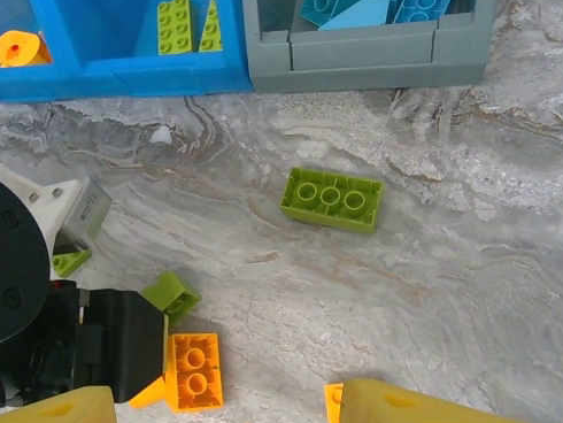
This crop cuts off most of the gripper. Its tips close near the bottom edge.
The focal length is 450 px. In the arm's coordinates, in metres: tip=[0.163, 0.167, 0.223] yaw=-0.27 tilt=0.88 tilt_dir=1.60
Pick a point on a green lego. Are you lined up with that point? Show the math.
Green lego: at (332, 199)
Where the gripper would land if it went straight down: (343, 409)
Error right in the image ≈ 0.009 m, after correcting for the viewing angle (in raw pixels, the point is left of the landing spot)
Error up in the image ≈ 0.134 m
Image right, in the arm's axes = (cos(yaw), sin(yaw)) = (cos(-0.27), sin(-0.27)) = (0.964, -0.267)
Image up, in the arm's axes = (-sin(yaw), cos(yaw)) = (0.267, 0.964)
Move = error right × image right + error up × image up = 0.009 × (0.964, -0.267) + 0.134 × (0.267, 0.964) = (0.044, 0.127) m
Goal = tip + move = (0.163, 0.167) + (0.044, 0.127) = (0.207, 0.294) m
Length of the move = √(0.044² + 0.127²) = 0.134 m
Lined up (within 0.02 m)? 0.134 ≥ 0.02, so no
